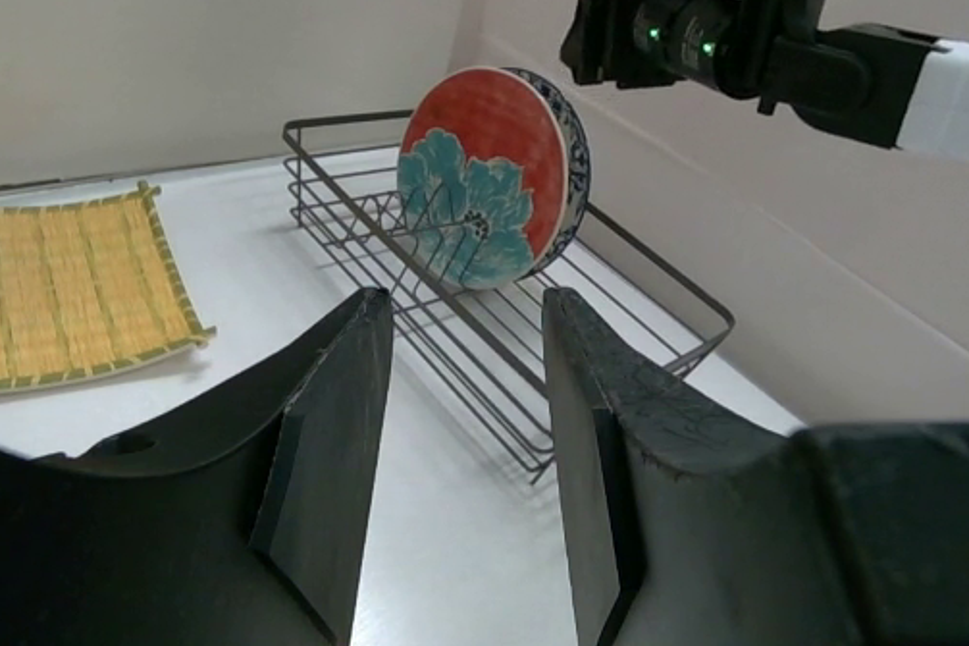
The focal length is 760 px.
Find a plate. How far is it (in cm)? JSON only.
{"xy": [484, 159], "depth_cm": 74.5}
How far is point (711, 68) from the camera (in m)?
0.443
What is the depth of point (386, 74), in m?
0.979
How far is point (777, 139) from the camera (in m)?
0.802
